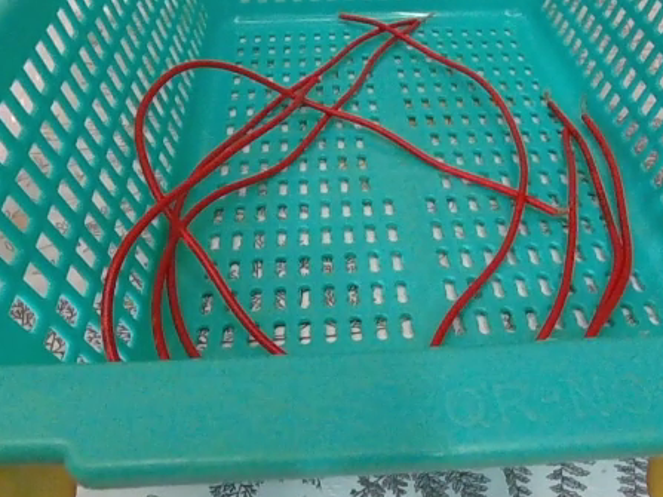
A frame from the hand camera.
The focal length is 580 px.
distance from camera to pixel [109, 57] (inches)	8
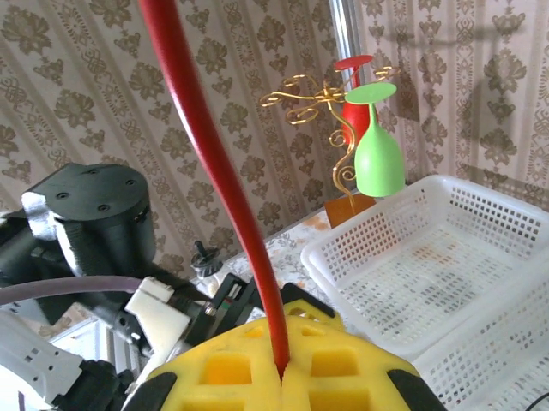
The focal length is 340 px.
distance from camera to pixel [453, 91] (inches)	25
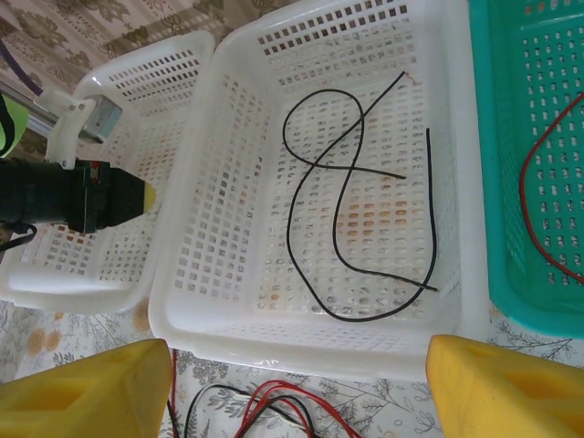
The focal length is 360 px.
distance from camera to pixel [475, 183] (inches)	9
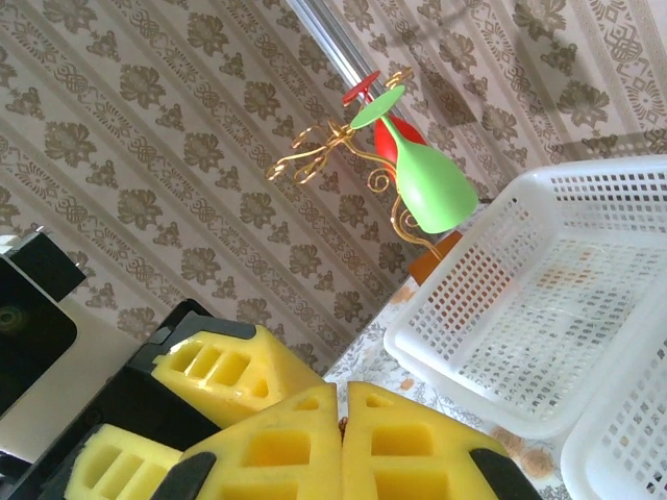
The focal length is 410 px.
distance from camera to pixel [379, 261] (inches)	34
